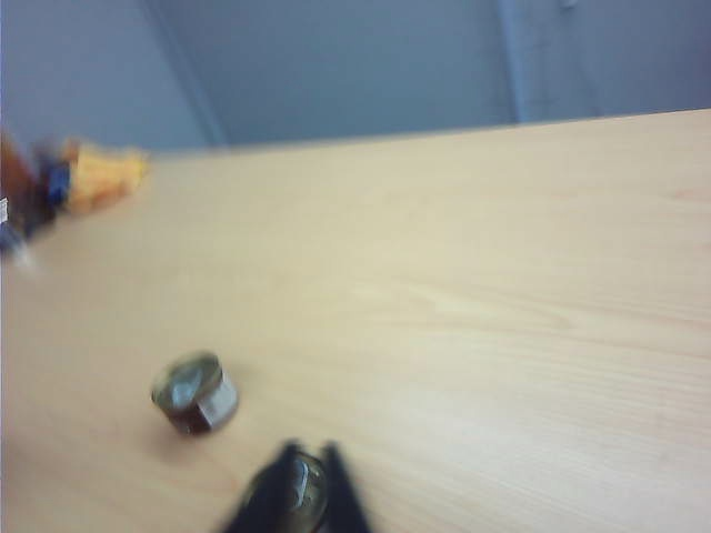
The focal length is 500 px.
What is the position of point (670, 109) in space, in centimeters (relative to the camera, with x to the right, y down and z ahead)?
(113.6, -57.3, 186.7)

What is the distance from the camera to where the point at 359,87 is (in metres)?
2.320

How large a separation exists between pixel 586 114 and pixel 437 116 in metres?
0.610

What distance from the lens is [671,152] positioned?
21.33 inches

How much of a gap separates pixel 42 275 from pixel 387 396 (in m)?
0.618

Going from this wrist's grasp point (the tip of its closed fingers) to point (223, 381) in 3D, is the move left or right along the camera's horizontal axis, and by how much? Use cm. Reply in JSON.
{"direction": "left", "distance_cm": 9.7}

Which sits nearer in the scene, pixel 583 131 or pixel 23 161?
pixel 583 131

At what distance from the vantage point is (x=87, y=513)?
359mm

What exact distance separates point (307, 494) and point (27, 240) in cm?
84.7

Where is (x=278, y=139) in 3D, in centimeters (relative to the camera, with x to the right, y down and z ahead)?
(-44.2, -66.5, 267.5)

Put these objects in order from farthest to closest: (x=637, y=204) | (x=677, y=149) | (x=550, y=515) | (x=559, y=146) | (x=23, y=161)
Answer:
(x=23, y=161), (x=559, y=146), (x=677, y=149), (x=637, y=204), (x=550, y=515)

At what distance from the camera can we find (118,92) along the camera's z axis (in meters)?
2.160

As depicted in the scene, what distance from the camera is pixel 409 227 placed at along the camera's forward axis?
0.568 metres

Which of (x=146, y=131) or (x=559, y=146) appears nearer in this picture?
(x=559, y=146)

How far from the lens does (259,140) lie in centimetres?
273.0

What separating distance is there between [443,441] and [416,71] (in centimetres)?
208.7

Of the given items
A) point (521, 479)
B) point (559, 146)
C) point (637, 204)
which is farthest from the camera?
point (559, 146)

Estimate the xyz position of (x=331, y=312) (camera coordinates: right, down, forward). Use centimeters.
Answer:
(-2.9, 4.5, 47.6)

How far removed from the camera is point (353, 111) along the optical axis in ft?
7.884

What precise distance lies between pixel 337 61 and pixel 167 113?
841 millimetres

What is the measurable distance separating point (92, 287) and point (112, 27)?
1.905 meters

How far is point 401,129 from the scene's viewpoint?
2371 mm

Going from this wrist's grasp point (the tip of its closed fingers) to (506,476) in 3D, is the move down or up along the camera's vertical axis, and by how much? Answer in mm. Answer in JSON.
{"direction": "down", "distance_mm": 88}

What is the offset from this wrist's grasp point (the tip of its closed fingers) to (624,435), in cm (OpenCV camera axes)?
(16.4, 6.4, 20.4)

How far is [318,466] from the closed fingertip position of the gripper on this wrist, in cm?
22.2

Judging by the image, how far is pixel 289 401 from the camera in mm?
396

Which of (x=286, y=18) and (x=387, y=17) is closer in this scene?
(x=387, y=17)
